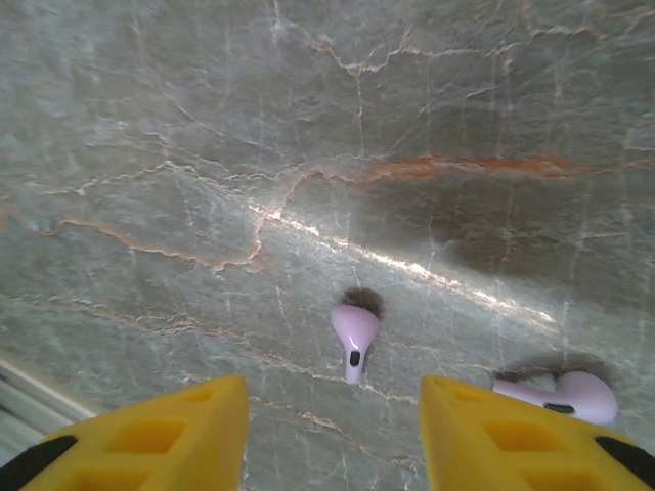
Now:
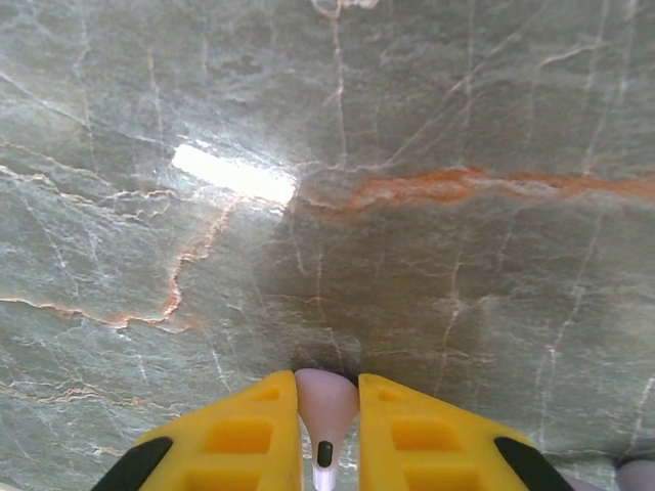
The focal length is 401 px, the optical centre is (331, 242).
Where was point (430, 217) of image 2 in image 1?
[412, 187]
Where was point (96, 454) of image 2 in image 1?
[184, 381]
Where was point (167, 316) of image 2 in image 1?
[250, 260]
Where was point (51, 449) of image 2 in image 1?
[153, 377]
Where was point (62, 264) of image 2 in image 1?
[190, 224]
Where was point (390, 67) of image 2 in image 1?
[386, 100]
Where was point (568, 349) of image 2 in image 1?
[507, 279]
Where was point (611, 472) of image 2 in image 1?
[553, 385]
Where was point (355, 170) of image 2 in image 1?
[369, 158]
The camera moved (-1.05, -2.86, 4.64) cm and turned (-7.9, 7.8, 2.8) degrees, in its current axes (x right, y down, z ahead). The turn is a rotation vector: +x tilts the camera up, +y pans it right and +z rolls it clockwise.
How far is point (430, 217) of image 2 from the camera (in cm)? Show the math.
Match in image 1: (412, 187)
Lens distortion: small
Without the rotation = (412, 187) rotated by (7.9, -7.8, -2.8) degrees = (354, 128)
Shift in y = 128 - 217 = -89 px
Pixels from centre = 128 - 242 = -114 px
Depth = (focal length * move down - pixels from centre * move ahead) / shift = (401 * (-2.86) - (-114) * 4.64) / (-89) = (-1146.86 - (-528.96)) / (-89) = -617.9 / (-89) = 6.9 cm
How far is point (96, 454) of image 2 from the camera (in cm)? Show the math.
Match in image 1: (184, 381)
Lens distortion: small
Without the rotation = (184, 381) rotated by (7.9, -7.8, -2.8) degrees = (132, 336)
Shift in y = 336 - 454 = -118 px
Pixels from centre = 336 - 242 = 94 px
Depth = (focal length * move down - pixels from centre * move ahead) / shift = (401 * (-2.86) - 94 * 4.64) / (-118) = (-1146.86 - 436.16) / (-118) = -1583.02 / (-118) = 13.4 cm
